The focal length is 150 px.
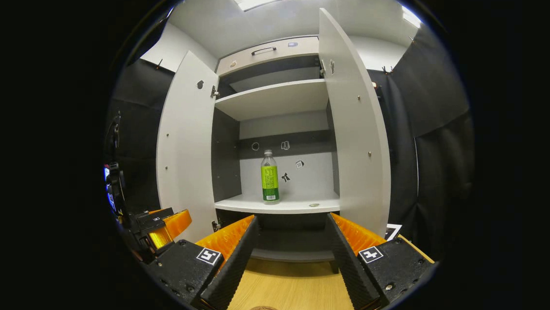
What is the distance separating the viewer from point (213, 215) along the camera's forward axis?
20.37 inches

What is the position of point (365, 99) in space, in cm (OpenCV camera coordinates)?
(11.9, -9.0, 15.7)

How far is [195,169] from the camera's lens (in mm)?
467

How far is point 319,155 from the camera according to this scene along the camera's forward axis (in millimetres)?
680

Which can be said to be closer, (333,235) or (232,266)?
(232,266)

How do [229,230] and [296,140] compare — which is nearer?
[229,230]

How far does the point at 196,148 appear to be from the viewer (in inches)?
18.93

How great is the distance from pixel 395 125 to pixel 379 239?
3.617ft

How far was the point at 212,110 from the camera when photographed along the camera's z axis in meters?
0.56

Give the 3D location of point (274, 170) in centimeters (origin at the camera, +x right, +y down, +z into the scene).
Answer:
(-0.3, 6.5, 55.3)

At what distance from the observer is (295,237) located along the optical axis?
20.64 inches

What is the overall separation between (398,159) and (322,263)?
2.967ft

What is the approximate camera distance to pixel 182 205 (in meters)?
0.38

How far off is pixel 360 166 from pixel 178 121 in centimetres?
51.1

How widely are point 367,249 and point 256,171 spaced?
2.414ft

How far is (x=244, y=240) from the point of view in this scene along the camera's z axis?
0.10 meters

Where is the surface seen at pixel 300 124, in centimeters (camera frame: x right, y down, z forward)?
(12.5, -17.4, 71.7)

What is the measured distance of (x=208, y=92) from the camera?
0.52 m

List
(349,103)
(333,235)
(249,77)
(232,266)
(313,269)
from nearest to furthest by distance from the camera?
(232,266) < (333,235) < (349,103) < (313,269) < (249,77)

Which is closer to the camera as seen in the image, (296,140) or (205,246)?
(205,246)

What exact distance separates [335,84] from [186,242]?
42.0 centimetres

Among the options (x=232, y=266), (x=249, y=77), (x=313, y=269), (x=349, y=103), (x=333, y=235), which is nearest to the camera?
(x=232, y=266)

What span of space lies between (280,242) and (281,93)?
0.67 meters
